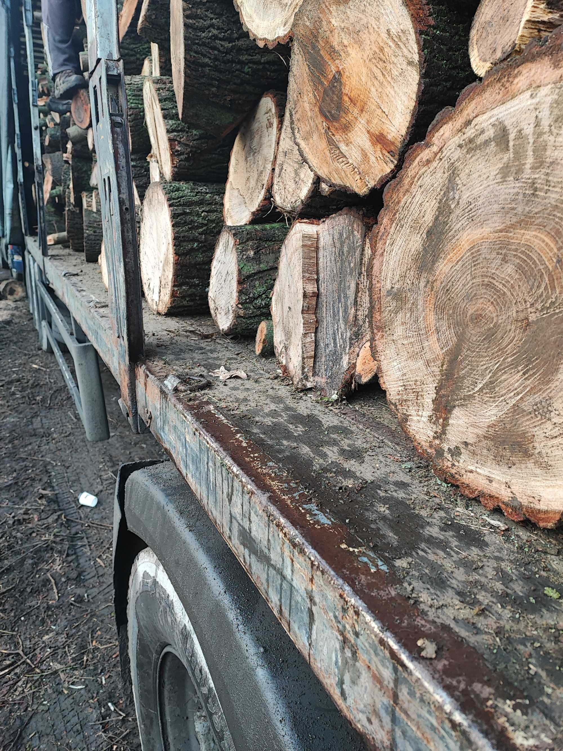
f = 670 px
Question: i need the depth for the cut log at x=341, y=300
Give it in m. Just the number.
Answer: 1.28

